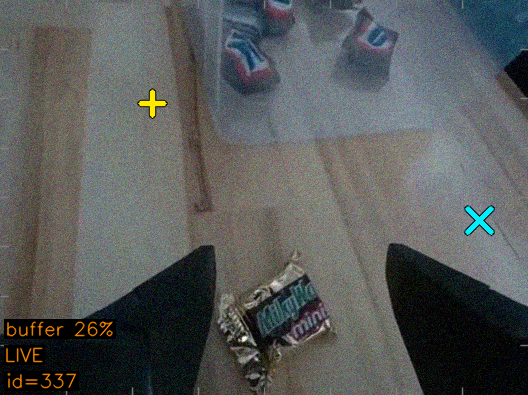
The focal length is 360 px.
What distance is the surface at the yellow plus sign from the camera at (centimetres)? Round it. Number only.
18

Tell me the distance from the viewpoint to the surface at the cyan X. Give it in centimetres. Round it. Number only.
18

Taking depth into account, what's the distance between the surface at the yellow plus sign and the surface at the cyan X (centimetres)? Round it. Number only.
18

